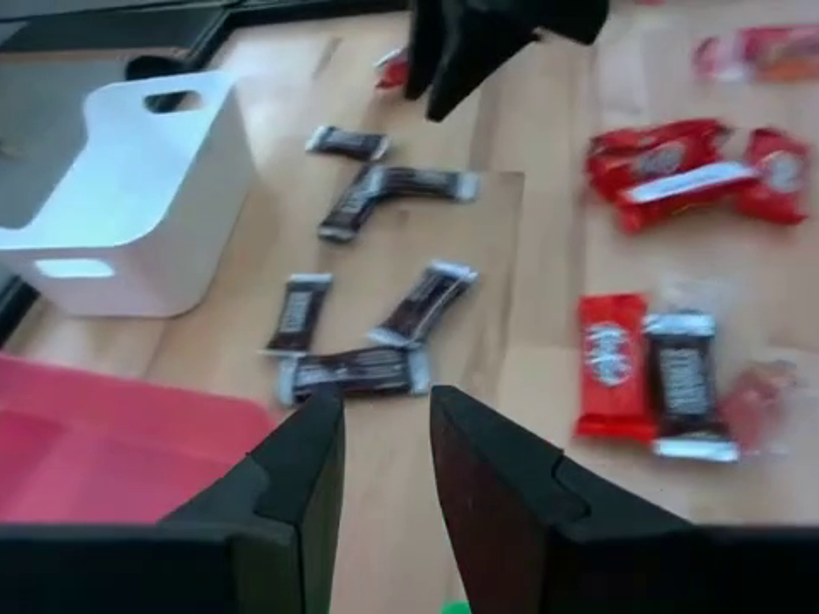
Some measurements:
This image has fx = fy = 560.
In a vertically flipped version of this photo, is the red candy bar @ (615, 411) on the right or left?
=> right
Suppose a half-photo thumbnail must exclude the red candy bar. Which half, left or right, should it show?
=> left
